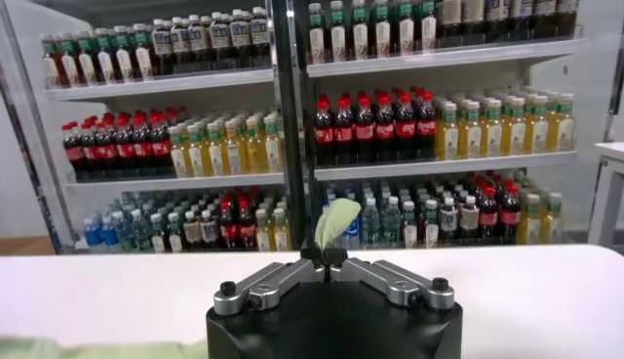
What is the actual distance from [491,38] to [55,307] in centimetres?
128.5

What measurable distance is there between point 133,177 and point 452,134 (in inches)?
47.24

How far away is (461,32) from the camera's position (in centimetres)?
106.8

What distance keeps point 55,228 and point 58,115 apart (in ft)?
3.142

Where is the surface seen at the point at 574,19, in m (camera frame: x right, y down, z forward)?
(0.816, -0.517, 1.012)

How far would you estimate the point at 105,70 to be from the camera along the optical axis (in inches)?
46.47

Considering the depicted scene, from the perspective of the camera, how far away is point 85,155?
4.115 ft

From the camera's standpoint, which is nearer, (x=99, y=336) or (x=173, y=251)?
(x=99, y=336)

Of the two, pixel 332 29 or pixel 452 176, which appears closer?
pixel 332 29

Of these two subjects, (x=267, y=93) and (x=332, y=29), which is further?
(x=267, y=93)

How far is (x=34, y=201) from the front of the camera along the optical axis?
6.708ft

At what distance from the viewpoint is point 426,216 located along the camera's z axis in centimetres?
115.7

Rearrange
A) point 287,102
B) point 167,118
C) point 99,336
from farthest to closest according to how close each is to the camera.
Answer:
point 167,118 → point 287,102 → point 99,336

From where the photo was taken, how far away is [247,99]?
4.657 ft

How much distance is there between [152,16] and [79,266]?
4.168 ft

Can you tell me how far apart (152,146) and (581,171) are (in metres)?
1.522

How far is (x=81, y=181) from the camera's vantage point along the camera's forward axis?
4.217 feet

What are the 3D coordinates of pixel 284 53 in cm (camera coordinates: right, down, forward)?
(-9.7, -39.8, 99.0)

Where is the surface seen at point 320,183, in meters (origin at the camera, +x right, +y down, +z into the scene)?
(0.017, 0.002, 1.250)

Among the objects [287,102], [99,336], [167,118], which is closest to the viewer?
[99,336]

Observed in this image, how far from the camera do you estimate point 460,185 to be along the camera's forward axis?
1.256m

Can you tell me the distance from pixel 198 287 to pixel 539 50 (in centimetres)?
119.2

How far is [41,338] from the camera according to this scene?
34.2 cm
